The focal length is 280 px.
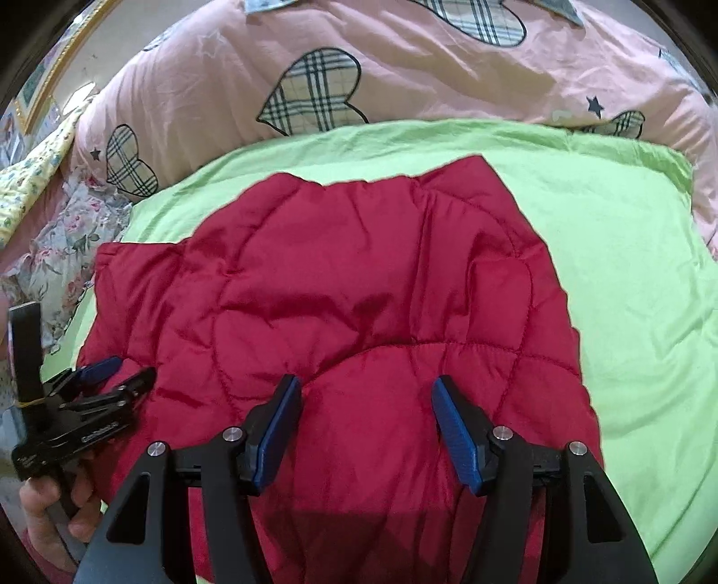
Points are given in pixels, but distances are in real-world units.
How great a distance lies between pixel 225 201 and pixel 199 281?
302 mm

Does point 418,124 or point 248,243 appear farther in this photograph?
point 418,124

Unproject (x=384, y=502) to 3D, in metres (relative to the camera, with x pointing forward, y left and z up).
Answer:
(0.087, -0.008, -0.077)

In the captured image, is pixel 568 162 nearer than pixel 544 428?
No

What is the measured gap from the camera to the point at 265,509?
0.087 metres

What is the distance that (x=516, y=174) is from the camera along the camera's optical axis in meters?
0.303

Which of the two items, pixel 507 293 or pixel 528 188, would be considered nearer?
pixel 507 293

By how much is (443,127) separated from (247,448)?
18.34 inches

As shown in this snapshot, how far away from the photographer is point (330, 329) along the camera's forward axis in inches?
5.45

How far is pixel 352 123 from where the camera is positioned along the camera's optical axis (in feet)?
1.297

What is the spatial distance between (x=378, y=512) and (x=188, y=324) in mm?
154

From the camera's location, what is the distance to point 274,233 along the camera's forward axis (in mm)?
163

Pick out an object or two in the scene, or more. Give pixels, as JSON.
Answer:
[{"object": "green sheet", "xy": [628, 270]}]

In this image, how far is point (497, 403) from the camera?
10.3 centimetres

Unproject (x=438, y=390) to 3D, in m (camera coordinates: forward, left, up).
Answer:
(0.101, -0.029, -0.033)

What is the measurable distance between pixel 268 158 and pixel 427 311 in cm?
42.1

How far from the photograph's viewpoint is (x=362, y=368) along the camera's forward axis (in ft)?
0.422

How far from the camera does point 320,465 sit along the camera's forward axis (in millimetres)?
100
